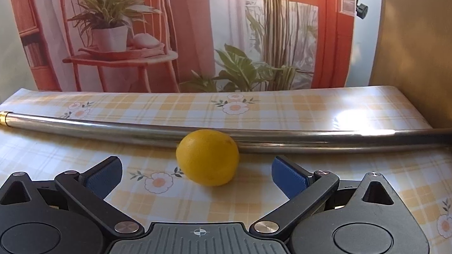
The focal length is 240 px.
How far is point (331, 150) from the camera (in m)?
0.230
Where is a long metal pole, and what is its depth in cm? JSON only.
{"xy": [319, 137], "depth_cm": 23.5}
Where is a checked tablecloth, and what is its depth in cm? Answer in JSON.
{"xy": [271, 109], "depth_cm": 33.7}
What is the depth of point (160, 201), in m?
0.221
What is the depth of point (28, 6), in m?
0.700
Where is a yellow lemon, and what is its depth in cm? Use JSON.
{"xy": [207, 157], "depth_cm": 21.0}
